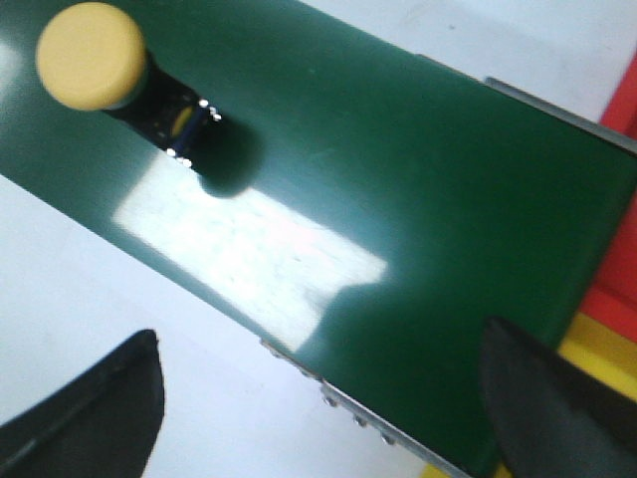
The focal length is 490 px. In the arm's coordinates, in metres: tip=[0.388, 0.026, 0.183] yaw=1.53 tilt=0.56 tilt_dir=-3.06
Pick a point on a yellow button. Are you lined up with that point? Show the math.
Yellow button: at (92, 50)
Going straight down, the gripper lands at: (344, 344)
Offset right in the picture ≈ -0.069 m
Offset up in the picture ≈ 0.090 m
Picture right, in the arm's axes = (cos(yaw), sin(yaw)) = (cos(1.53), sin(1.53)) = (0.041, 0.999)
Picture up, in the arm's axes = (-sin(yaw), cos(yaw)) = (-0.999, 0.041)
Move = offset right · picture right + offset up · picture up = -0.069 · (0.041, 0.999) + 0.090 · (-0.999, 0.041) = (-0.093, -0.065) m
Goal = tip + move = (0.388, 0.026) + (-0.093, -0.065) = (0.295, -0.039) m
Length of the move = √((-0.093)² + (-0.065)²) = 0.113 m
Lined up (within 0.02 m)? 0.113 ≥ 0.02, so no
